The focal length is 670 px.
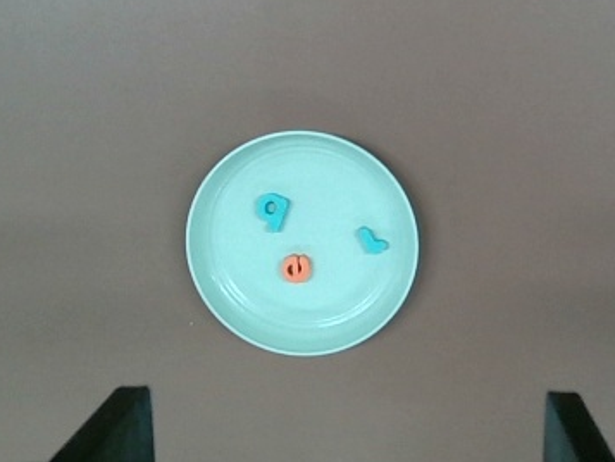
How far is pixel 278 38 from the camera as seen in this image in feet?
1.841

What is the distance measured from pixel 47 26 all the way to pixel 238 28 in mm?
166

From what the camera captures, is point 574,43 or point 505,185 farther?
point 505,185

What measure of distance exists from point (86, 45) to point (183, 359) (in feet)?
0.966

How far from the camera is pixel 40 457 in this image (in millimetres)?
701

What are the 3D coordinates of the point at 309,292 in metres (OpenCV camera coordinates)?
(0.003, 0.054, 0.610)

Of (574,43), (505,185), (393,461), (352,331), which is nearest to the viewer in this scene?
(574,43)

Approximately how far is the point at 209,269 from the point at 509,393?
0.294 m

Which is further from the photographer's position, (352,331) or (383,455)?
(383,455)

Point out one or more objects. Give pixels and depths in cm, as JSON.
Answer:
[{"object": "green plate", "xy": [335, 311], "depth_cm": 61.0}]

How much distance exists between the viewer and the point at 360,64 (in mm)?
556

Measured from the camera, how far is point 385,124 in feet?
1.857

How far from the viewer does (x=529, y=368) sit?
601mm

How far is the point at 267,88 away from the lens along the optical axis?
22.59 inches

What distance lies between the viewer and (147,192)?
0.615m

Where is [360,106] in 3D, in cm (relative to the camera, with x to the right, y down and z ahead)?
(4.6, -10.7, 56.5)

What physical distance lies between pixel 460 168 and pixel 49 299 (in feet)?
1.296

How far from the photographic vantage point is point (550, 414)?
140mm
